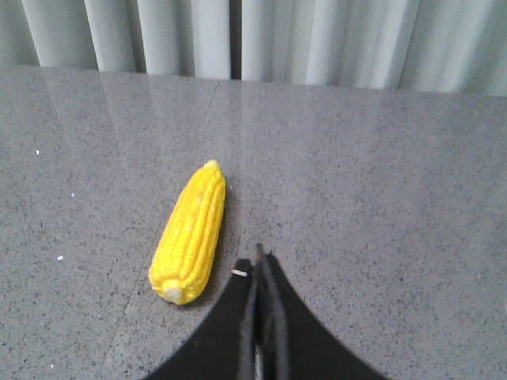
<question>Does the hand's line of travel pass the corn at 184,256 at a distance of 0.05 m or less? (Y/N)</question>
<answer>N</answer>
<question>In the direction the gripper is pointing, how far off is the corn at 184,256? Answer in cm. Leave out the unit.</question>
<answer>17.3</answer>
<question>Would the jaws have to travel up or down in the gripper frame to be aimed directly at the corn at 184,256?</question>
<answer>down</answer>
